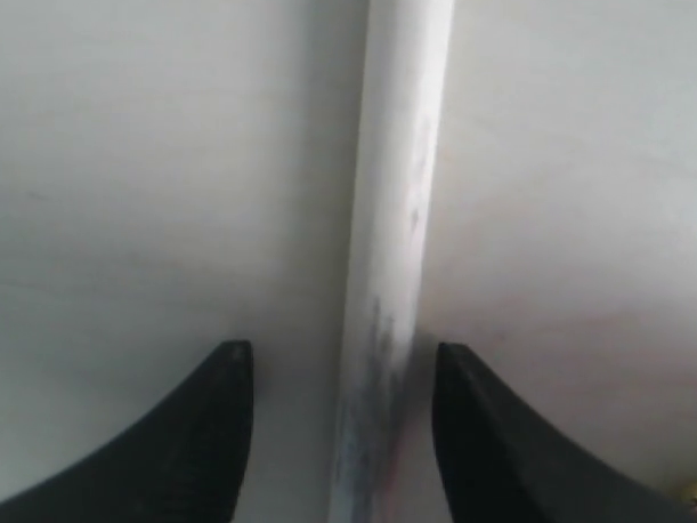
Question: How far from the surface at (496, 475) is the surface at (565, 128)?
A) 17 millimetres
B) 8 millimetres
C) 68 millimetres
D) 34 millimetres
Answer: C

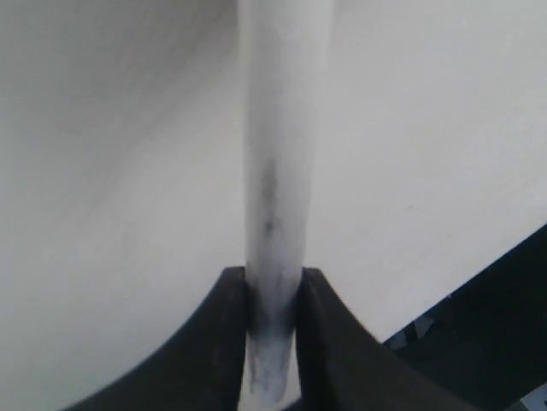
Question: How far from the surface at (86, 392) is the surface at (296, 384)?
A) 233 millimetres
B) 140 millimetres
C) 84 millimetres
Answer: B

